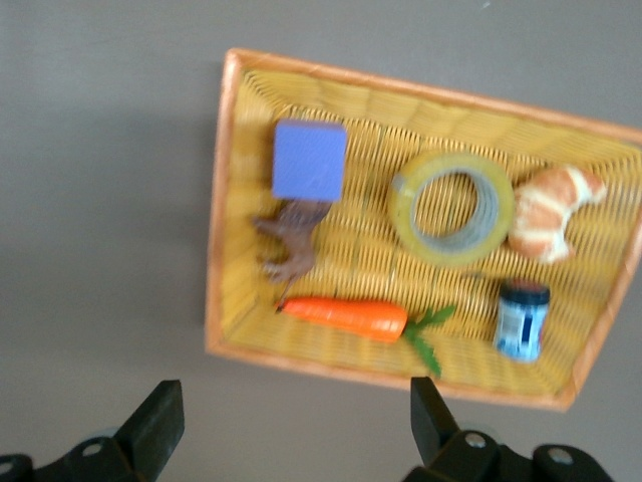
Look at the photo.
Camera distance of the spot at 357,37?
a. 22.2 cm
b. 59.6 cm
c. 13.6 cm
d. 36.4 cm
d
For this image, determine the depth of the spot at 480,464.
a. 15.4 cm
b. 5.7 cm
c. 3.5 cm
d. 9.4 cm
d
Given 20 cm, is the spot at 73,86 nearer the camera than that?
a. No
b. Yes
a
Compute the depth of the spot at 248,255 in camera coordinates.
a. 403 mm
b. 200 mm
a
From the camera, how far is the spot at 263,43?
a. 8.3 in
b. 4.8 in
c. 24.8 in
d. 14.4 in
d
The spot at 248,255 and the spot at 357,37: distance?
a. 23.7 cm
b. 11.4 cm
a
